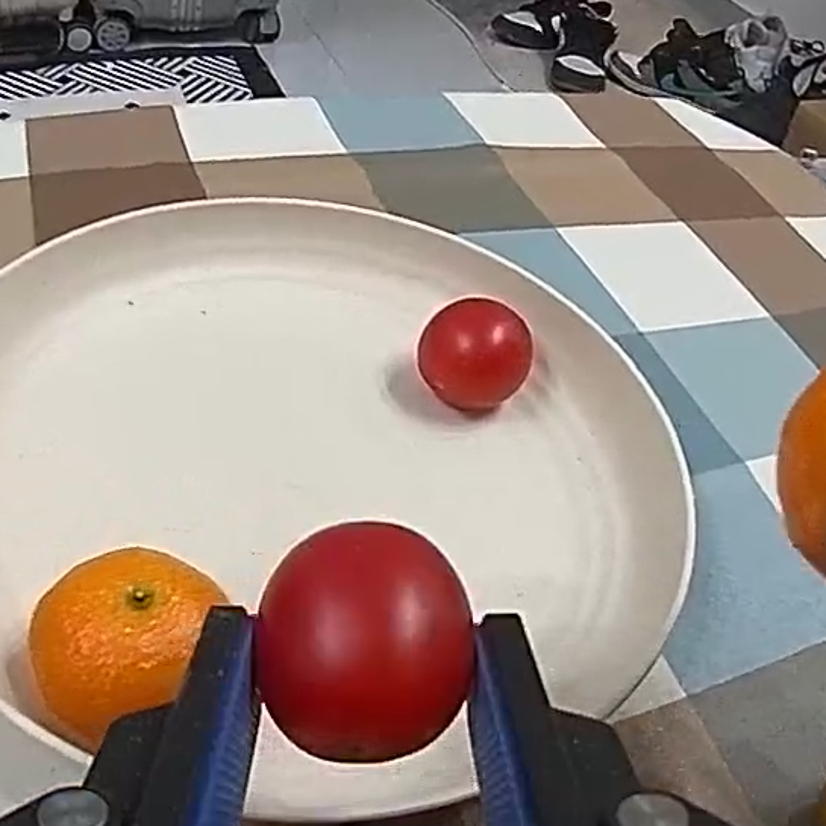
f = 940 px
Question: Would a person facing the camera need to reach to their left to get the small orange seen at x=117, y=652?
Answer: No

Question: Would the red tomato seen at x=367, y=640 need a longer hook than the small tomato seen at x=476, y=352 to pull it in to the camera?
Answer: No

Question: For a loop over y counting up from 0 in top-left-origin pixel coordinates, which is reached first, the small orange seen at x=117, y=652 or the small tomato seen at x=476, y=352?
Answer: The small tomato

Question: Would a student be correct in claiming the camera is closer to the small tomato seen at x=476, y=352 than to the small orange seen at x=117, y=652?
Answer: No

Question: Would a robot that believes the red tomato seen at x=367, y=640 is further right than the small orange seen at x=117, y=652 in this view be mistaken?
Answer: No

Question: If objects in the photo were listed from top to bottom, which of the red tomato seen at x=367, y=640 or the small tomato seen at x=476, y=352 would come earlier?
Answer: The small tomato

